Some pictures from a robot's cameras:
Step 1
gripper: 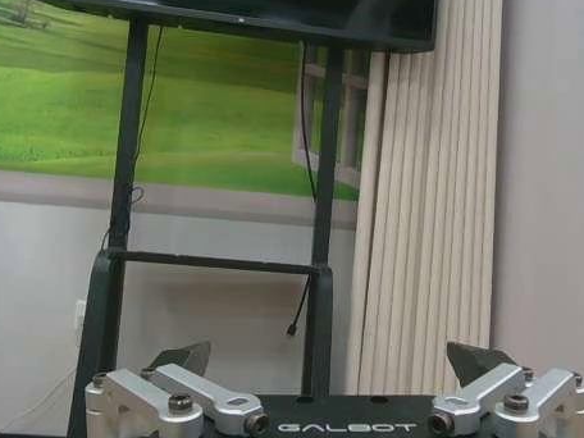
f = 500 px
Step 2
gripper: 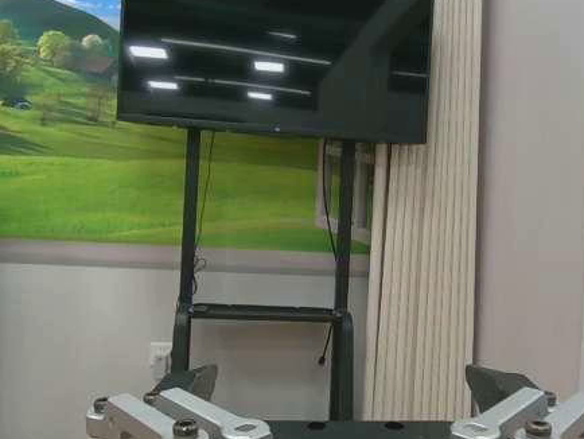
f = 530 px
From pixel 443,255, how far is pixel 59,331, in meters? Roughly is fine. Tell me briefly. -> approx 1.4m
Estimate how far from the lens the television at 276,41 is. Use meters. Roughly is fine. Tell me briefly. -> Around 1.7m.
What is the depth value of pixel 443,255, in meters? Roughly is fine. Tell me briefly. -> Roughly 1.8m from the viewpoint.
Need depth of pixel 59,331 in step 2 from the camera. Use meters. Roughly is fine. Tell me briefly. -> Looks like 1.8m.
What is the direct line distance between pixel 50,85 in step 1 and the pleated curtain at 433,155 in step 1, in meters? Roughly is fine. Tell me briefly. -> Roughly 1.1m in a straight line.
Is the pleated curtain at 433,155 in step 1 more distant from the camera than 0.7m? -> yes
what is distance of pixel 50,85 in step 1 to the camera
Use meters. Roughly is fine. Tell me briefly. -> Approximately 1.4m.
